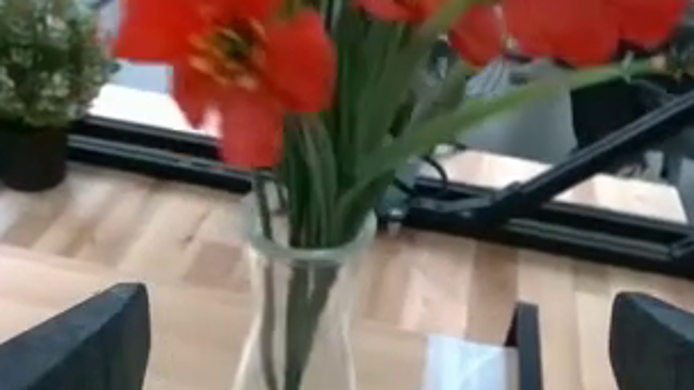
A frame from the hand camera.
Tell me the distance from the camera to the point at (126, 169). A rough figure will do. From where the picture was taken, the point at (126, 169) is about 0.81 m away.
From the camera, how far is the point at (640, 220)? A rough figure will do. The depth at the point at (640, 220) is 0.78 m.
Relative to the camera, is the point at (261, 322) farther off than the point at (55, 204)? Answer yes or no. no
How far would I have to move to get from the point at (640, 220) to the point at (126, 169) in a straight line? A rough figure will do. The Euclidean distance from the point at (640, 220) to the point at (126, 169) measures 0.55 m.
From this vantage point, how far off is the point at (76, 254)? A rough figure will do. The depth of the point at (76, 254) is 0.68 m.
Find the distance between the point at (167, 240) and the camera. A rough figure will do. The point at (167, 240) sits 0.71 m from the camera.
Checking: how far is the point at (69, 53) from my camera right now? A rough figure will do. In camera coordinates, the point at (69, 53) has a depth of 0.66 m.
